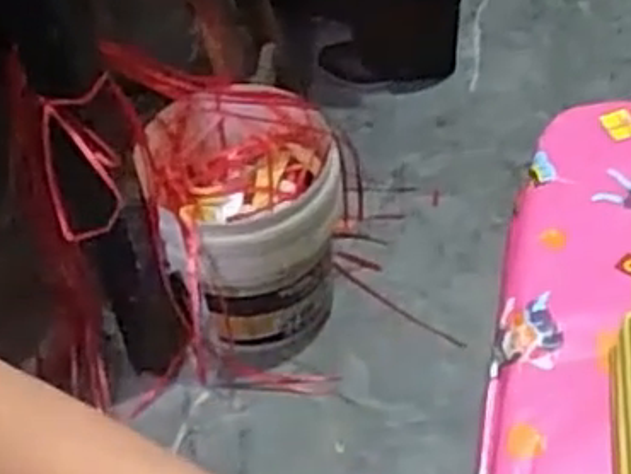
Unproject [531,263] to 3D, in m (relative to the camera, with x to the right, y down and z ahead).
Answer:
(0.113, 0.014, 0.537)

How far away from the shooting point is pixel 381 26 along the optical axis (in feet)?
5.680

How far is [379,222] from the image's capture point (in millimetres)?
1543

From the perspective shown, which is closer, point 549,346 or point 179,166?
point 549,346

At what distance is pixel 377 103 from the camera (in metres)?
1.717

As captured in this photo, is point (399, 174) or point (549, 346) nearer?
point (549, 346)

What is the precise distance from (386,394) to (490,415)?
34.88 inches

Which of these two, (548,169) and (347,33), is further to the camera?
(347,33)

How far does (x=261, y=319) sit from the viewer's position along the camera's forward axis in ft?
4.435

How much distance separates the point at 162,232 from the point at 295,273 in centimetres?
17.0

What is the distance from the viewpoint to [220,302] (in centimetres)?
133.2

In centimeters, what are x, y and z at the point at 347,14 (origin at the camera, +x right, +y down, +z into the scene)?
(5.4, -37.4, 174.2)

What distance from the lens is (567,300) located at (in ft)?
1.717

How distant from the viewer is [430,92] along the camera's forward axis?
170.4 cm

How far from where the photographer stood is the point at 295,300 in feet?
4.418

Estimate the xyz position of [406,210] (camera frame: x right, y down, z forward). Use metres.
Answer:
(0.138, -0.040, 1.556)

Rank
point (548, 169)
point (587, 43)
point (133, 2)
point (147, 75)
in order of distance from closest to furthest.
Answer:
point (548, 169)
point (147, 75)
point (133, 2)
point (587, 43)

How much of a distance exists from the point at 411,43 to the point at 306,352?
0.611 meters

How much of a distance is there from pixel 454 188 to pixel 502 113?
15.7 centimetres

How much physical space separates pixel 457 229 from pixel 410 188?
4.01 inches

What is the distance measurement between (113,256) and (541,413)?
0.885 metres

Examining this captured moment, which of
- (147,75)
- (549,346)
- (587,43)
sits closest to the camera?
(549,346)

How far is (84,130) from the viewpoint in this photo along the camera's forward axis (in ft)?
3.474
